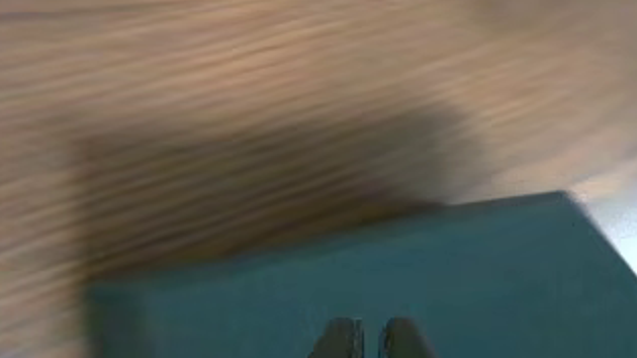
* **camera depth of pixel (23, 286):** 10 inches
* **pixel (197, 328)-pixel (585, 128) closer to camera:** Pixel (197, 328)
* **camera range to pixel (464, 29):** 16 inches
